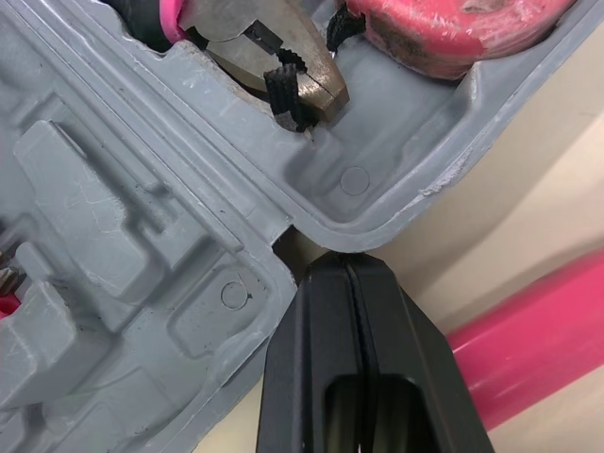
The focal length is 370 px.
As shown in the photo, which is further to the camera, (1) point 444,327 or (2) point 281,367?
(1) point 444,327

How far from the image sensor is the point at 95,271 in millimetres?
99

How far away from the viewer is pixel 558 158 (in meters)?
0.096

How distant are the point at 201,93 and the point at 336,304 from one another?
2.75 inches

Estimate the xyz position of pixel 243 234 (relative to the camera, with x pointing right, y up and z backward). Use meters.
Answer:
(-0.015, -0.001, -0.089)

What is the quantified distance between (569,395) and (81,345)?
4.90 inches

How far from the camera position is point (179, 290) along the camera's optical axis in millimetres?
103

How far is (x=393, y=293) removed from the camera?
0.254 ft

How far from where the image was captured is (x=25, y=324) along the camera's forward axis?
3.97 inches

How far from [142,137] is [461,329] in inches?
3.84

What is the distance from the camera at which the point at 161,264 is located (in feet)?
0.321

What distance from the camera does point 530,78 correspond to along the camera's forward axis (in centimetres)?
7.9

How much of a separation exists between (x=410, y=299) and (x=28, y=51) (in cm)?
15.0

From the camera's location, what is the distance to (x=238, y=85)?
0.101m

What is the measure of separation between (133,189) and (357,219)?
66mm

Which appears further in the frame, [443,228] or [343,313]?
[443,228]

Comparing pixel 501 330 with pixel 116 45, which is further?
pixel 116 45

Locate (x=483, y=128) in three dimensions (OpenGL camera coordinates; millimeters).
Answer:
(39, 22, -81)

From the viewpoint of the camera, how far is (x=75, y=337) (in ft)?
0.322

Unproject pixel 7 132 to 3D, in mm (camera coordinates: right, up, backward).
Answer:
(-102, 33, -123)
